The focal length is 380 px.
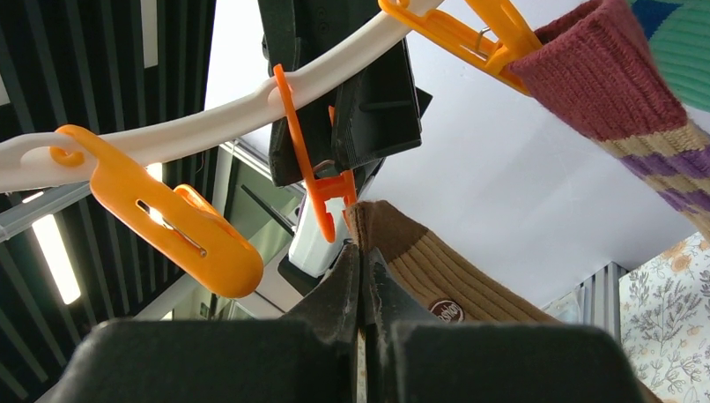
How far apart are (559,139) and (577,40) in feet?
1.795

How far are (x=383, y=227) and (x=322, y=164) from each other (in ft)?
0.134

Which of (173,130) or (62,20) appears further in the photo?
(62,20)

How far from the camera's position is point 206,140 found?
14.3cm

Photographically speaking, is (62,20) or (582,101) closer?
(582,101)

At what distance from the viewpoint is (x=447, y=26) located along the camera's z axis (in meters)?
0.150

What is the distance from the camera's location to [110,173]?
0.114 metres

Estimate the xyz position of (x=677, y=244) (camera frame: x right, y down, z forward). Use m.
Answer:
(0.481, 0.064, 0.547)

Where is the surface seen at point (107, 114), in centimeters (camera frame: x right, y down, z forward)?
(-144.5, -51.0, 225.4)

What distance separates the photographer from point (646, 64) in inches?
4.48

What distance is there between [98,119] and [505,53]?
261.6 cm

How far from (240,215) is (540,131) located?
3963mm

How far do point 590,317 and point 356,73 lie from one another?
2.170 feet

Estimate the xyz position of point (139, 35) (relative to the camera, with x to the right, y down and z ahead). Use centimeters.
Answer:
(-116.6, -89.8, 208.5)

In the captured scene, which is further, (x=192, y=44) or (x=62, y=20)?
(x=192, y=44)

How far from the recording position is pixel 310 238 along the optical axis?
0.468m

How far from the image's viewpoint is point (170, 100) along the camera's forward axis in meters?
2.594

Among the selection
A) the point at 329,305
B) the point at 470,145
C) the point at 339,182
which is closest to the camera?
the point at 329,305

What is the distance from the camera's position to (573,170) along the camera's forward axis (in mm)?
614

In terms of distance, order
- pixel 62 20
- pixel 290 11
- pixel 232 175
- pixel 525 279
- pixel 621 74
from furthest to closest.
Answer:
pixel 232 175
pixel 62 20
pixel 525 279
pixel 290 11
pixel 621 74

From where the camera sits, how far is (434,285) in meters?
0.148

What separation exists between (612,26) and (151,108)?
281.6 cm

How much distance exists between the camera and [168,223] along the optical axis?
11.2 cm
